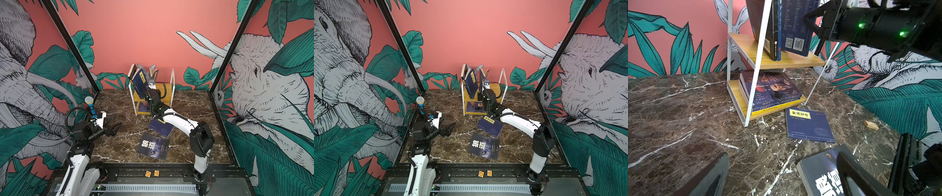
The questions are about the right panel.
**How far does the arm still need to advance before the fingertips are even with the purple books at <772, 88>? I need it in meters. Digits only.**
0.325

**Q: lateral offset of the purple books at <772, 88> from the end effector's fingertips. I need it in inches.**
left: 1.2

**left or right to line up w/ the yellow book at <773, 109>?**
left

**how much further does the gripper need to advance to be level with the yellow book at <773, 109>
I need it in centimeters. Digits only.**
27.6

